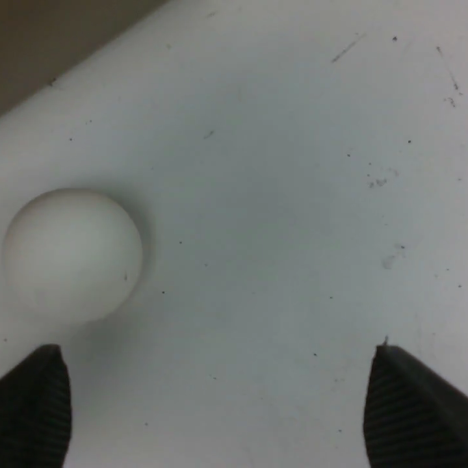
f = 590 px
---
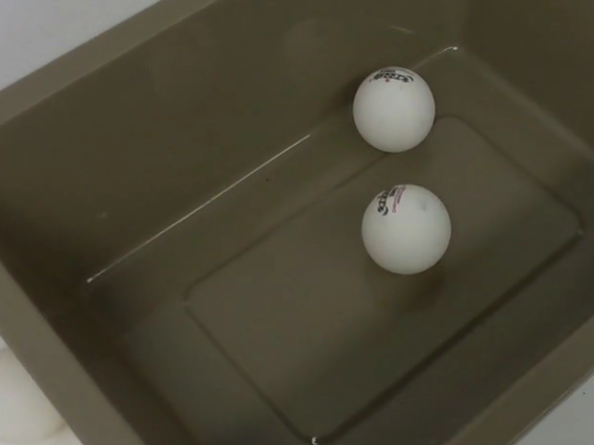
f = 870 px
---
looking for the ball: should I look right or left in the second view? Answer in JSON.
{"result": "right"}
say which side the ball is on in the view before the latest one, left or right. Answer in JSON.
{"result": "left"}
